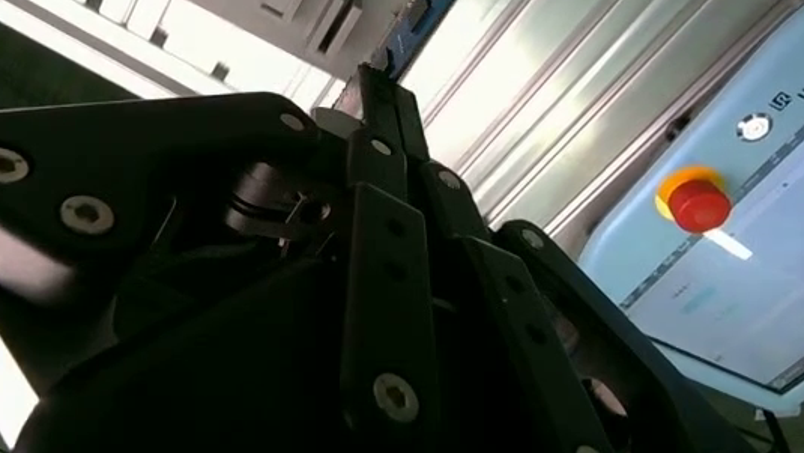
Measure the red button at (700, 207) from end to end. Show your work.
Actual size ≈ 2.8 cm
Endpoints: (692, 181), (708, 230)
Apparent size = √((708 - 692)² + (230 - 181)²) = 52 px
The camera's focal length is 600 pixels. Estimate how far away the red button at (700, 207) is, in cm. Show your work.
Depth = focal length · actual size / apparent size = 600 · 2.8 / 52 = 32.3 cm
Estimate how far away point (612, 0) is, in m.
0.319
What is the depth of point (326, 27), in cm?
30.4
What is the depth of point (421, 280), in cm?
8.6
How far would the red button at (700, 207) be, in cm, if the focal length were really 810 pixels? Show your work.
Depth = focal length · actual size / apparent size = 810 · 2.8 / 52 = 43.6 cm
